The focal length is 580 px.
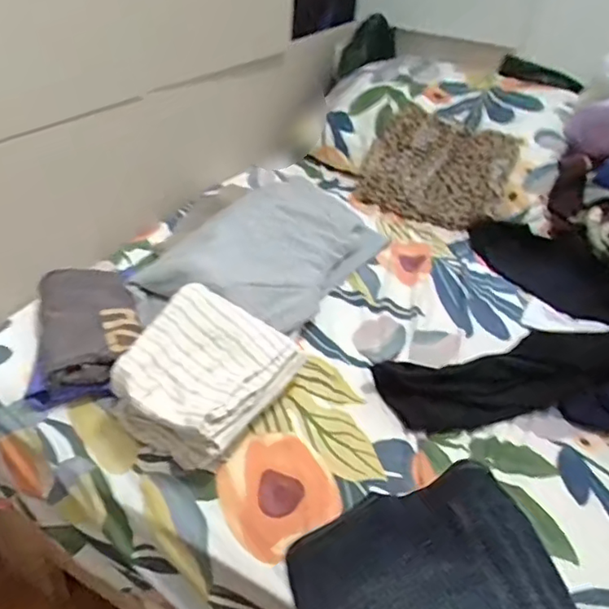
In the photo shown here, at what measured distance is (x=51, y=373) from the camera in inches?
29.47

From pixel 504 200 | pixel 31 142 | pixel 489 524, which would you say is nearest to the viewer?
pixel 489 524

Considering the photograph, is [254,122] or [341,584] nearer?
[341,584]

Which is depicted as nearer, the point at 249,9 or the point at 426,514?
the point at 426,514

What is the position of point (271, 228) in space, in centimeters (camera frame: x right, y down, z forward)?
(-5.8, -13.4, 102.5)

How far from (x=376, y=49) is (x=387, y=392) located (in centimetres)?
101.1

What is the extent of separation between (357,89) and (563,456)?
94.9 centimetres

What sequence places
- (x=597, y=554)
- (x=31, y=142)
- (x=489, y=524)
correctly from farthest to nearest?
(x=31, y=142)
(x=597, y=554)
(x=489, y=524)

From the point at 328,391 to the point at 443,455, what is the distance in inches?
6.92

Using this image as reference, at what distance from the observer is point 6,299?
1406 mm

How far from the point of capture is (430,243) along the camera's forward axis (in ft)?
3.736

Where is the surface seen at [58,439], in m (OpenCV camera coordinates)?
(-0.313, 0.171, 0.741)

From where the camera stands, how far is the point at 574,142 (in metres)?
1.182

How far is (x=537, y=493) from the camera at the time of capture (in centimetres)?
70.8

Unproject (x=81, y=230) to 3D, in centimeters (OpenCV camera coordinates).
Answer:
(-53.6, -17.9, 139.5)

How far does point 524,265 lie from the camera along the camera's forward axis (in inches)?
43.89

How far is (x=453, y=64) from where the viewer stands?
144.5 cm

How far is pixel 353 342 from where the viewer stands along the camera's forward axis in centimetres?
90.3

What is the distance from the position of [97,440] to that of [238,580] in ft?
0.808

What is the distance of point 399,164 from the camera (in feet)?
4.057

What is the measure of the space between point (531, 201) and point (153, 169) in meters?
0.828

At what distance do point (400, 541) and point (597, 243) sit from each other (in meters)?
0.749
